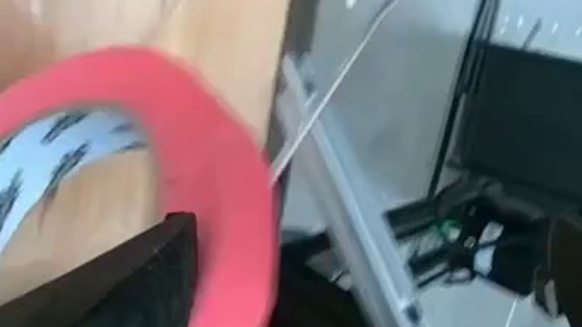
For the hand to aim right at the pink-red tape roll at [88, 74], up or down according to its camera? up
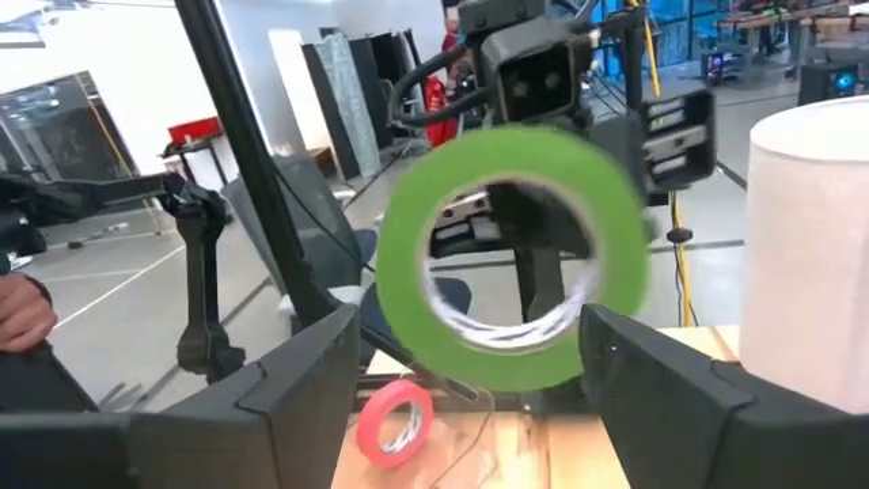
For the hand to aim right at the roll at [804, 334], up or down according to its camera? down
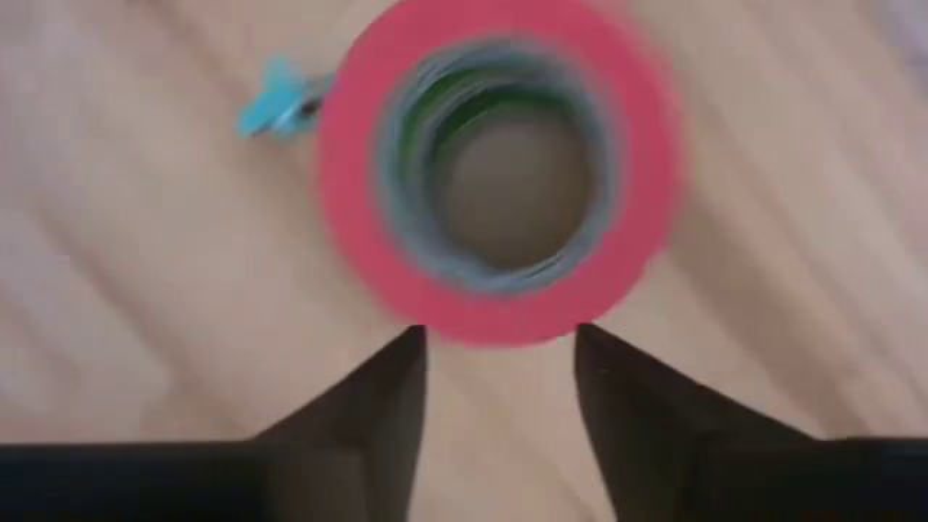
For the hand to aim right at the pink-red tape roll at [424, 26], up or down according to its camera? up
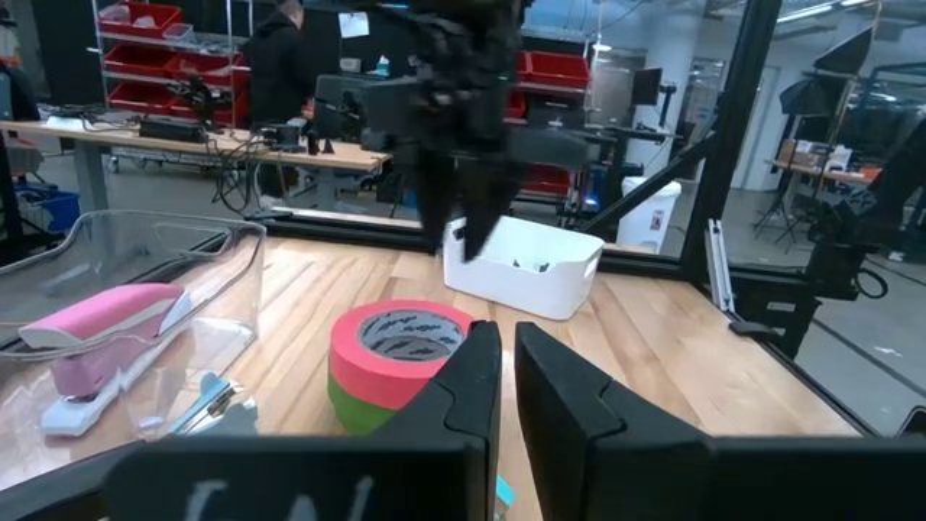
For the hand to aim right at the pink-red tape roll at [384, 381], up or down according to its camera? down
